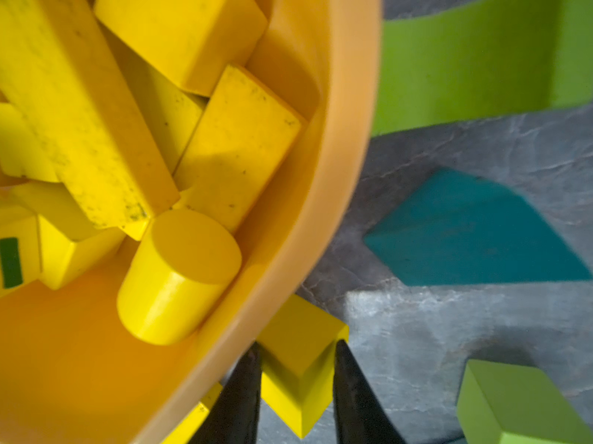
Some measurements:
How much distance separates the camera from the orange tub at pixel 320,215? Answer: 3.8 cm.
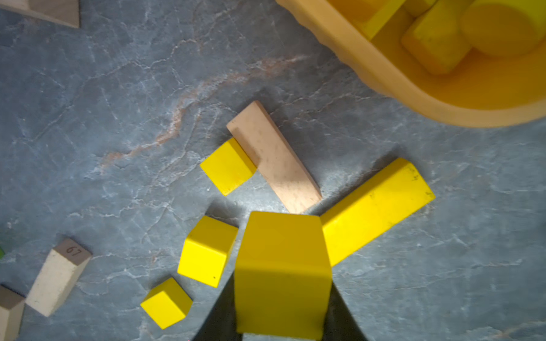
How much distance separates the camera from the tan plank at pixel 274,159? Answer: 13.4 cm.
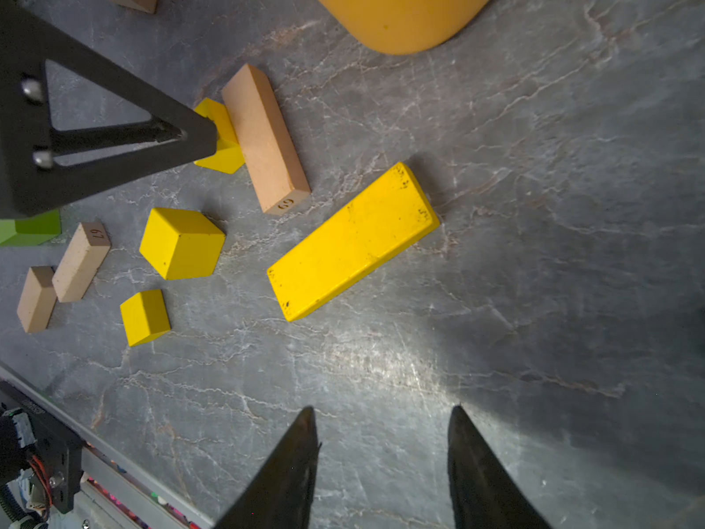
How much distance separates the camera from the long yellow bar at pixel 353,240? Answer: 13.7 cm.
